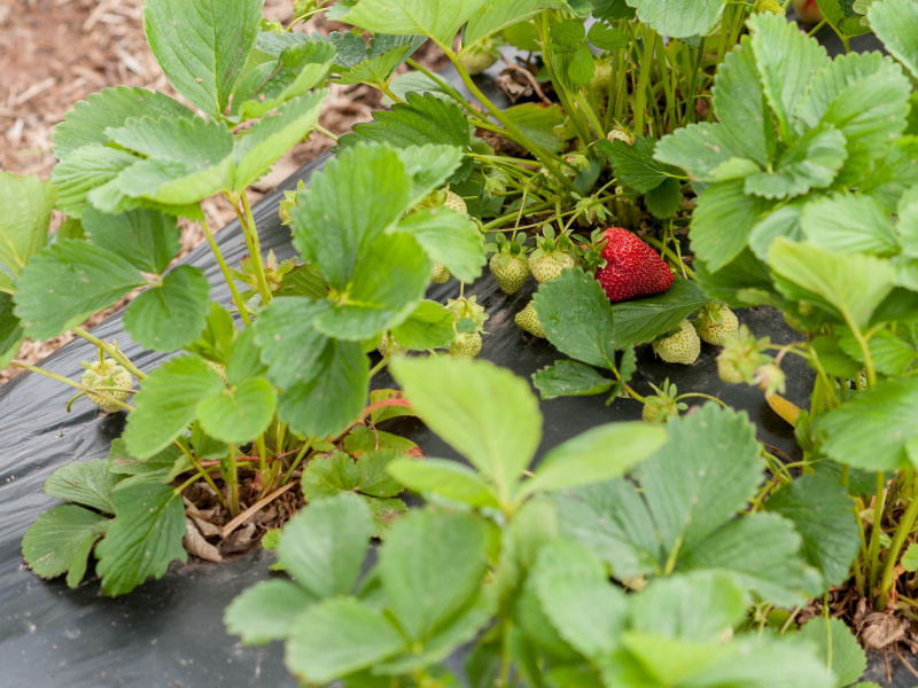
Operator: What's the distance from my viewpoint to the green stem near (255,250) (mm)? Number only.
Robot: 495
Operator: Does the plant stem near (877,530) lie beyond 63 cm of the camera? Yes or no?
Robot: no
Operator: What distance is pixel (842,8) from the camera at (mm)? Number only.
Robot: 622
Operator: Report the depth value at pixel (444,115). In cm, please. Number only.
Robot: 62.1
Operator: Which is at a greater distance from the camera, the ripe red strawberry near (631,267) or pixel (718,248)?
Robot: ripe red strawberry near (631,267)
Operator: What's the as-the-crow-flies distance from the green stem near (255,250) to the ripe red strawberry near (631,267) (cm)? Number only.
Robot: 21.0
